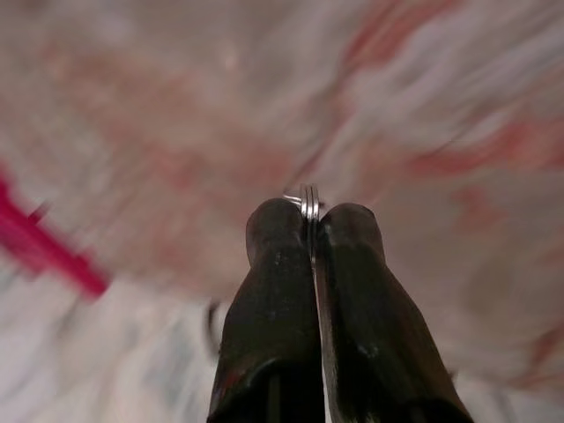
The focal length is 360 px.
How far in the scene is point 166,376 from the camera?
0.820 meters

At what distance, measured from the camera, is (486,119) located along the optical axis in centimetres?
20.3

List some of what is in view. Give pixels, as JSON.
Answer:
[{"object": "thin metal key ring", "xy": [308, 201]}]

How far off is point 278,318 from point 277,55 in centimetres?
19.5

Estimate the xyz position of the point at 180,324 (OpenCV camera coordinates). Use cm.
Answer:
(-24.6, 26.8, 85.3)

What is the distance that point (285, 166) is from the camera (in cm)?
29.3

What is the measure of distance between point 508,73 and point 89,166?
40.6 cm

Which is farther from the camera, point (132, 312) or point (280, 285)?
point (132, 312)

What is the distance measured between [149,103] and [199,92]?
0.183 feet

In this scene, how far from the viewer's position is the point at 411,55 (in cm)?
19.0

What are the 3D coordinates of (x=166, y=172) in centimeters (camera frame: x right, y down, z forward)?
(-11.9, -4.0, 36.4)

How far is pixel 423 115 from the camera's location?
21.5 cm

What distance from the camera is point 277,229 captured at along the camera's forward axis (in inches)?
3.36

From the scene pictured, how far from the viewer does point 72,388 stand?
831mm

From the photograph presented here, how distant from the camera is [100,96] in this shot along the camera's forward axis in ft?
1.007

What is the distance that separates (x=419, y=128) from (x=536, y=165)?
0.072m

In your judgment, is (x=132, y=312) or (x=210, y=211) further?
(x=132, y=312)

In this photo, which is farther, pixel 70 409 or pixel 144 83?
pixel 70 409
